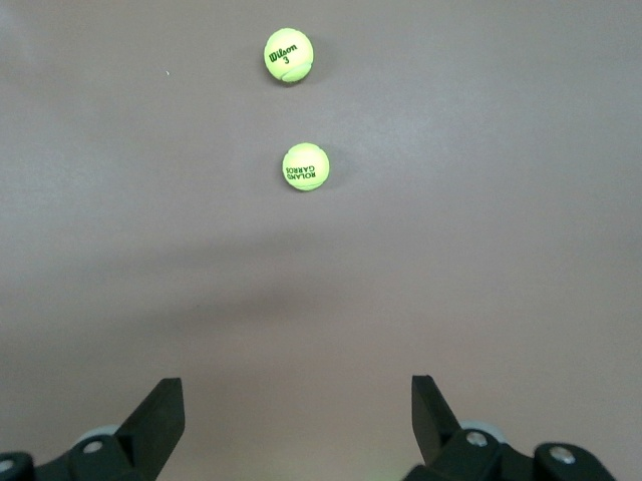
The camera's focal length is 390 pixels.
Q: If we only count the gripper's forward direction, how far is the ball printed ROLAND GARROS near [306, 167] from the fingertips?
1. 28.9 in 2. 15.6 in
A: 2.
